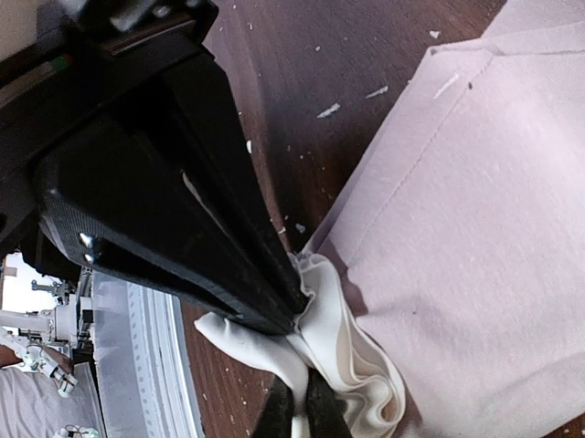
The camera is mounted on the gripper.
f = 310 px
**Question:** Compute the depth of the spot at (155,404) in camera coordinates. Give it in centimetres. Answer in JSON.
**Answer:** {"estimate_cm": 21.8}

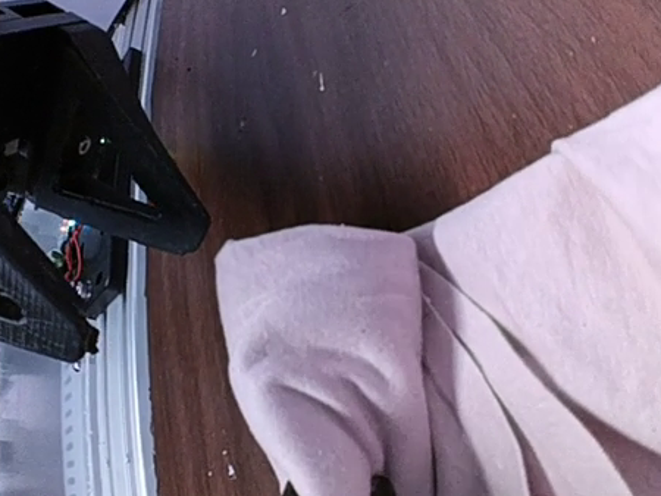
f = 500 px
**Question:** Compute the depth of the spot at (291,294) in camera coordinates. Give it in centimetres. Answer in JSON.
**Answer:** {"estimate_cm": 10.6}

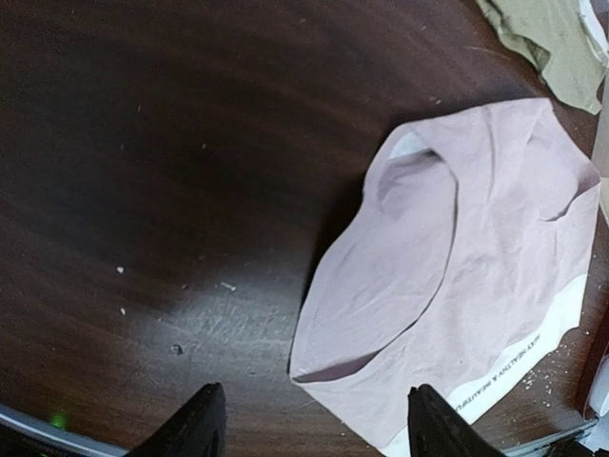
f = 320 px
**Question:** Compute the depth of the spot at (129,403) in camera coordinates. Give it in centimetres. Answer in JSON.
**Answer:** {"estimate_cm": 15.0}

